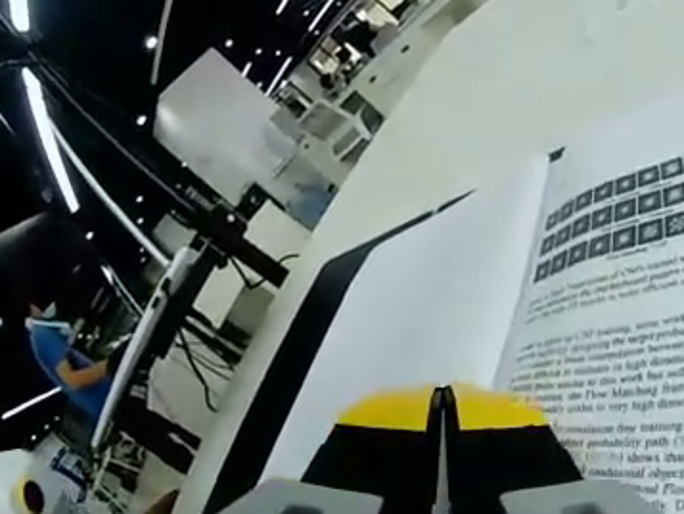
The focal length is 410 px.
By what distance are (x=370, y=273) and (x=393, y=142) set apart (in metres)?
0.298

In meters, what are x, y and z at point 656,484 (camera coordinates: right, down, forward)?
(0.064, 0.054, 0.059)

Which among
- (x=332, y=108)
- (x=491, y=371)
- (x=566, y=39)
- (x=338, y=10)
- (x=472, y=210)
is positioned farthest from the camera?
(x=338, y=10)

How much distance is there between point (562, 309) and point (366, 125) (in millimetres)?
3050

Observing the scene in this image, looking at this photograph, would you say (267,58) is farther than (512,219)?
Yes

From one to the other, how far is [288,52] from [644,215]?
5.802 metres

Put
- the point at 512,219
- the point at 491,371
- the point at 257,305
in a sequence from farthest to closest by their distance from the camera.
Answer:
the point at 257,305
the point at 512,219
the point at 491,371

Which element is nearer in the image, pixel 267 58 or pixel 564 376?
pixel 564 376

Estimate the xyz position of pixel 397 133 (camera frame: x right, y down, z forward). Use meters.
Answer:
(0.077, -0.177, 0.559)

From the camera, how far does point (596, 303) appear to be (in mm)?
106

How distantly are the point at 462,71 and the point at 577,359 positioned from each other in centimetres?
47.9

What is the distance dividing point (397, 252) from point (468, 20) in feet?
2.548

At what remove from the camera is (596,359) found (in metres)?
0.095

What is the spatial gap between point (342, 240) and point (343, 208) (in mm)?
99

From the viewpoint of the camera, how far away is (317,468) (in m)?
0.074

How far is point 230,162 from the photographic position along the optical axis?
167.90 inches

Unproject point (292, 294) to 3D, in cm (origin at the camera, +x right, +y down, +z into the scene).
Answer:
(-6.0, 4.5, 48.3)

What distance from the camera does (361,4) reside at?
480.7 cm

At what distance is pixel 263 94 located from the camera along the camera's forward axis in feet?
14.836

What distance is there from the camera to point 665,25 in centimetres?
15.1

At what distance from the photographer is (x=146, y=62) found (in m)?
3.758

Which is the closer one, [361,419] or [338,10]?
[361,419]

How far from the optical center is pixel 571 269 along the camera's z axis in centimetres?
12.4
